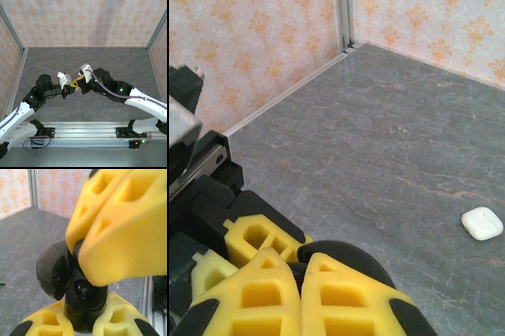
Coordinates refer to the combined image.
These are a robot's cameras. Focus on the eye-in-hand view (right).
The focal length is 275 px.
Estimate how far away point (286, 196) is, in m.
0.511
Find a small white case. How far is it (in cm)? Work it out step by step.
Pixel: (482, 224)
Edge pixels: (467, 231), (497, 216)
Size in pixels = sqrt((497 - 467)^2 + (231 - 216)^2) = 34 px
True size: about 4.6 cm
Distance from the camera = focal length * true size / size in pixels = 275 * 4.6 / 34 = 37.2 cm
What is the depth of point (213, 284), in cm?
10.9
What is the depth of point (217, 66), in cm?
63.7
